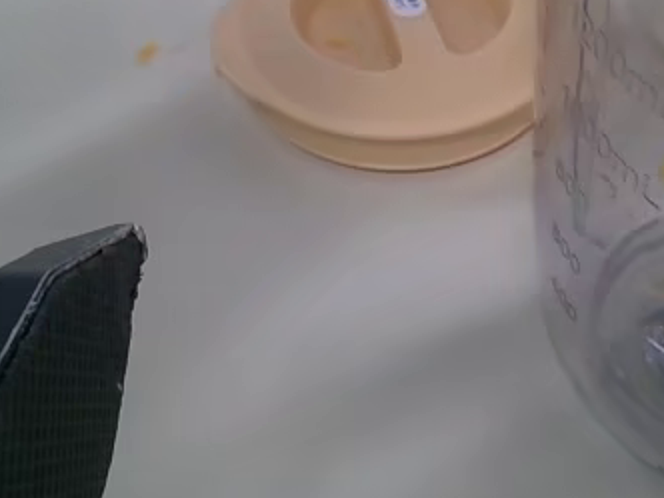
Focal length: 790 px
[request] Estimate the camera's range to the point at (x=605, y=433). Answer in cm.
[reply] 20.6cm.
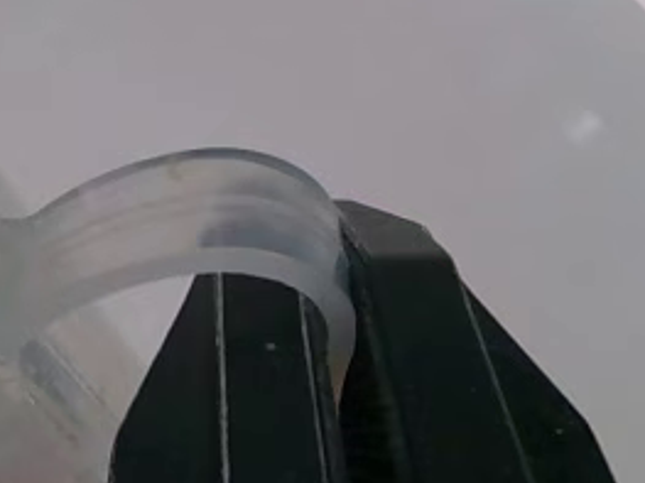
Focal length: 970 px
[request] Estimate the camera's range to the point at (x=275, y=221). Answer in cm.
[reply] 8.2cm.
